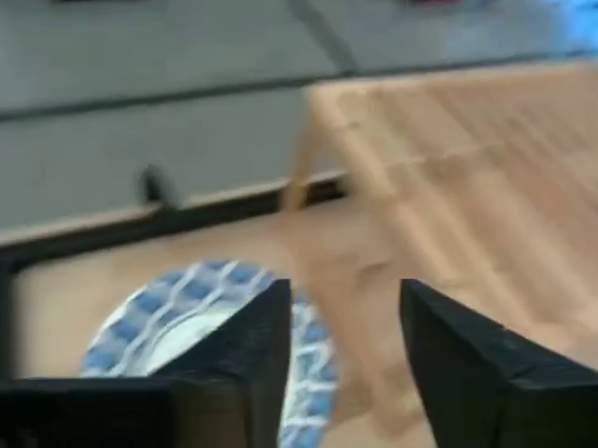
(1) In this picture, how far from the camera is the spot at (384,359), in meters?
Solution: 0.389
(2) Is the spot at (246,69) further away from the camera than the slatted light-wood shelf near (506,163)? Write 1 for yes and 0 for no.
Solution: 1
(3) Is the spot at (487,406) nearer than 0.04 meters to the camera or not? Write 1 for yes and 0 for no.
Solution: 0
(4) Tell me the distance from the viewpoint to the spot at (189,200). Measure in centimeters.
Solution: 44.3
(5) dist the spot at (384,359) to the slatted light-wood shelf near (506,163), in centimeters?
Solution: 21.1
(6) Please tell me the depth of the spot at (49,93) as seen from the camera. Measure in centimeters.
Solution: 171.2
